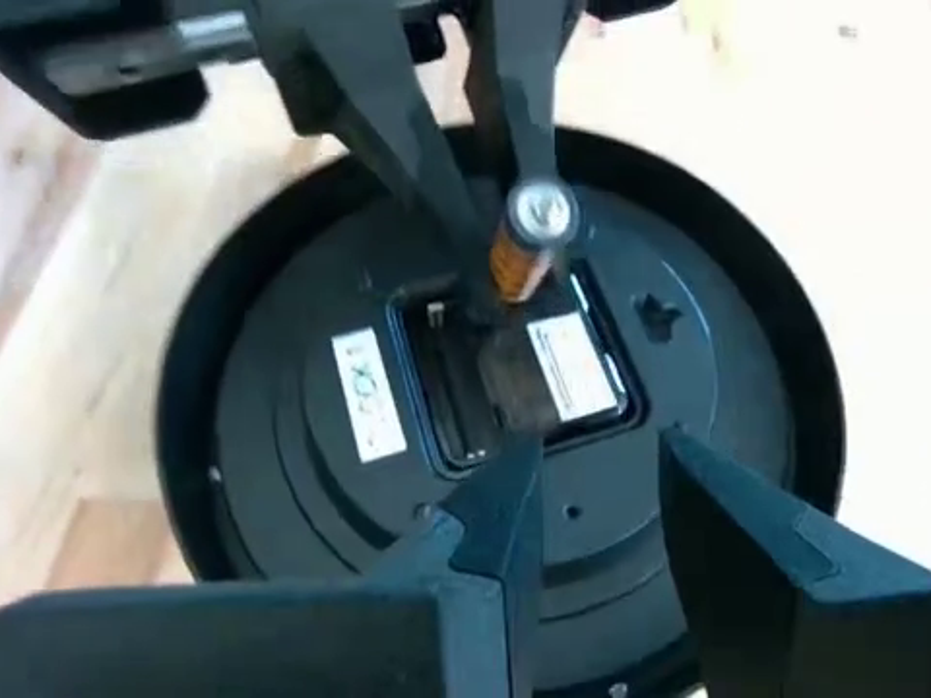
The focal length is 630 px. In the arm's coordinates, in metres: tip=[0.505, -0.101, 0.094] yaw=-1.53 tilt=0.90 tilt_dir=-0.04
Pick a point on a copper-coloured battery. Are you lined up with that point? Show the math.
Copper-coloured battery: at (540, 223)
Spot straight below the gripper: (568, 552)
Offset right in the image ~ -0.014 m
Offset up in the image ~ 0.042 m
Image right, in the arm's axes = (cos(yaw), sin(yaw)) = (cos(-1.53), sin(-1.53)) = (0.041, -0.999)
Image up, in the arm's axes = (-sin(yaw), cos(yaw)) = (0.999, 0.041)
Move = offset right * image right + offset up * image up = -0.014 * (0.041, -0.999) + 0.042 * (0.999, 0.041) = (0.041, 0.016) m
Goal = tip + move = (0.505, -0.101) + (0.041, 0.016) = (0.546, -0.085) m
Distance to move = sqrt(0.041**2 + 0.016**2) = 0.044 m
Lined up (within 0.02 m)? 0.044 >= 0.02, so no
